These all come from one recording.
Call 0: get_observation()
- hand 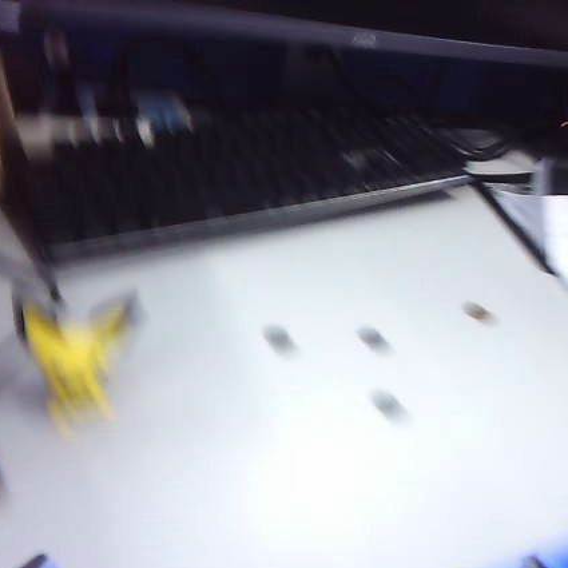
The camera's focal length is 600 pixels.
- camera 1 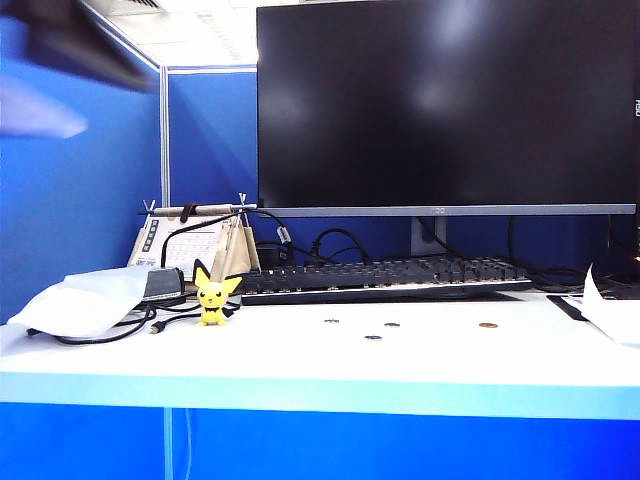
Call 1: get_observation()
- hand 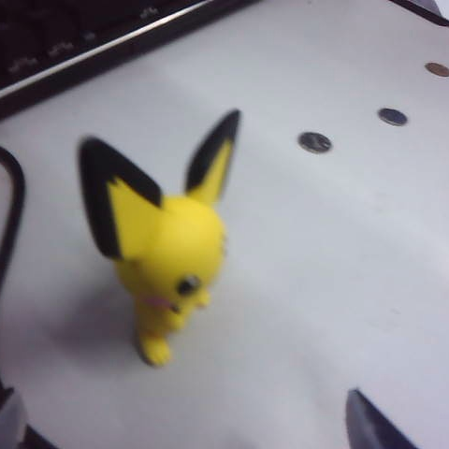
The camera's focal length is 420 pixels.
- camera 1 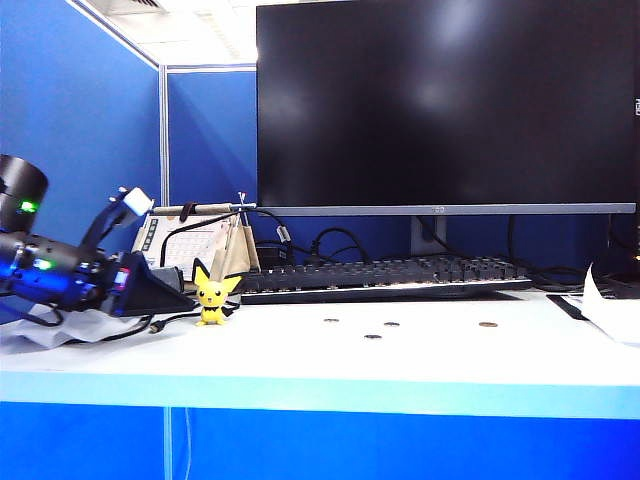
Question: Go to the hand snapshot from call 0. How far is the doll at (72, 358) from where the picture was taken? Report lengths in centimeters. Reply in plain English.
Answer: Looks like 32.1 cm.

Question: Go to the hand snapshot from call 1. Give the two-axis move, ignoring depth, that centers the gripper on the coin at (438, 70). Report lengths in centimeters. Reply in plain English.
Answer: Adjust 17.5 cm to the right and 2.4 cm up.

